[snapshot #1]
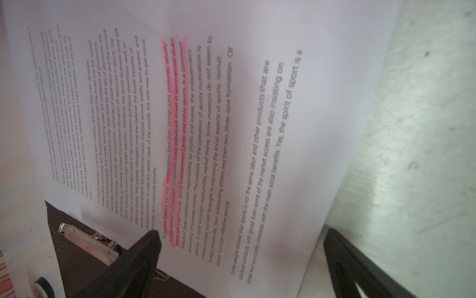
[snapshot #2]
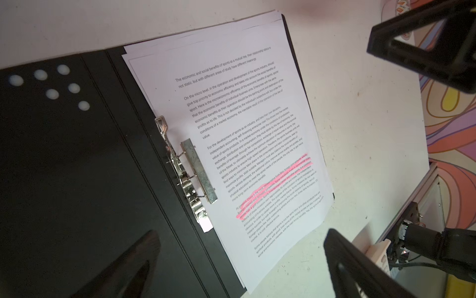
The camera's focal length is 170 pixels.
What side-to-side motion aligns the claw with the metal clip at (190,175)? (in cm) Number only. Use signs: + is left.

5.3

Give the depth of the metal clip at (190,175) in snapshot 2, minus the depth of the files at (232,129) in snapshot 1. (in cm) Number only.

8.6

